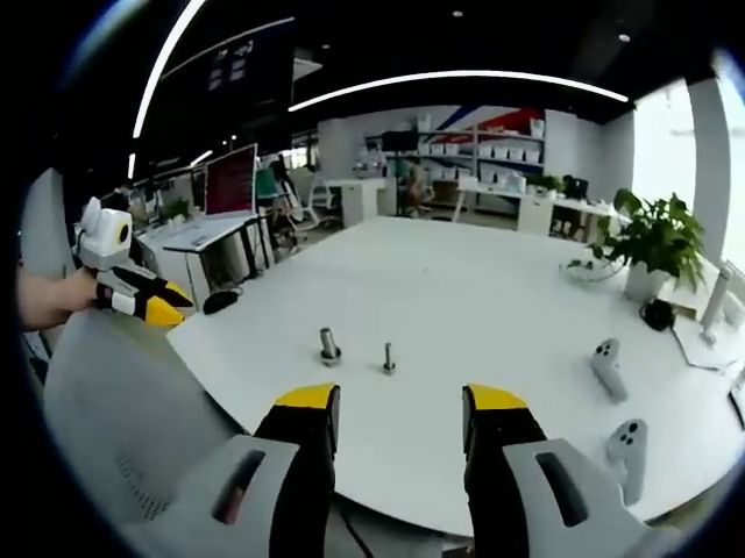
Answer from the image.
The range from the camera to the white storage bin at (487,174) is 485 centimeters.
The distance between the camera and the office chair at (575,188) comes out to 274 centimeters.
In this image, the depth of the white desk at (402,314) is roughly 52 centimeters.
